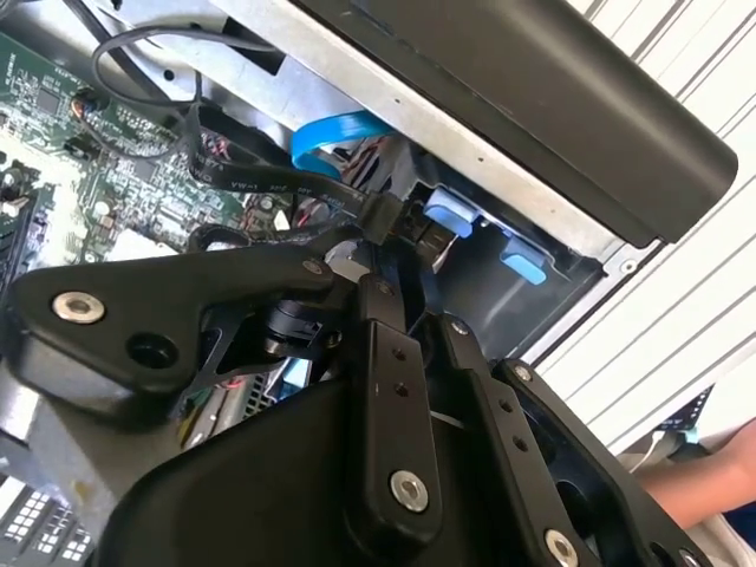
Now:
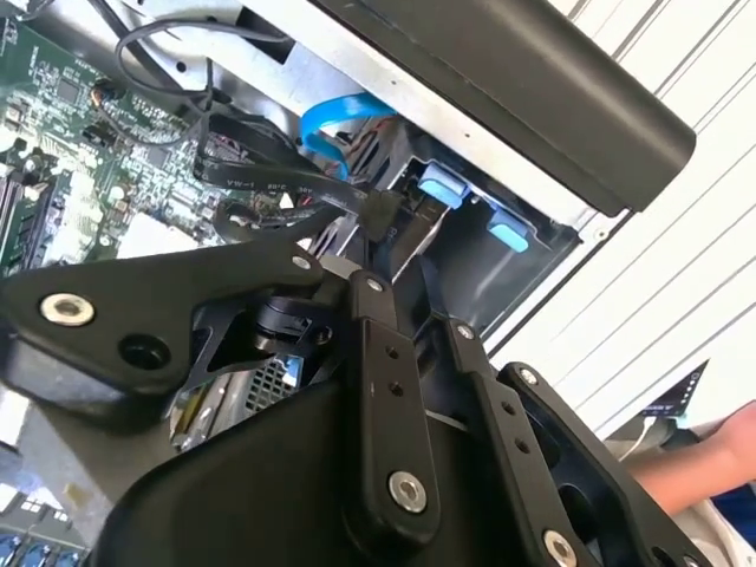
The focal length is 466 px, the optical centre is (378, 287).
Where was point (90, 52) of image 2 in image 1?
[71, 60]
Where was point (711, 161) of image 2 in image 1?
hidden
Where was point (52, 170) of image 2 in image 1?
[33, 184]
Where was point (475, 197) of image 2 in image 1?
[485, 221]
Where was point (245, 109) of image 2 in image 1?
[237, 118]
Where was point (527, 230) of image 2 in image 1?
[544, 260]
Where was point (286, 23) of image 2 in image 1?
[275, 33]
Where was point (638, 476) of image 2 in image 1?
[646, 492]
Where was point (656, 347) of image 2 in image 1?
[668, 365]
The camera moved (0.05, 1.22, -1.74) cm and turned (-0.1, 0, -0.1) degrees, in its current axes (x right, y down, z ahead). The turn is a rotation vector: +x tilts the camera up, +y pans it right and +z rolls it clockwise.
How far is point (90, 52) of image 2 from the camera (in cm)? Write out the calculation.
Same point in image 1: (71, 60)
Lens distortion: small
Corrected for the turn = (71, 60) rotated by (0.1, 0, 0.1) degrees = (71, 58)
Disparity in x = 71 − 90 = -19 px
Pixels from centre = 71 − 378 = -307 px
Depth = (focal length × move right − pixels from centre × move ahead) ÷ disparity = (466 × 0.05 − (-307) × (-1.74)) ÷ (-19) = (23.3 − 534.18) ÷ (-19) = -510.88 ÷ (-19) = 26.9 cm
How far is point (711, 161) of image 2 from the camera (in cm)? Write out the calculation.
Same point in image 1: hidden, so can't triangulate
Depth by eye ≈ 32.6 cm
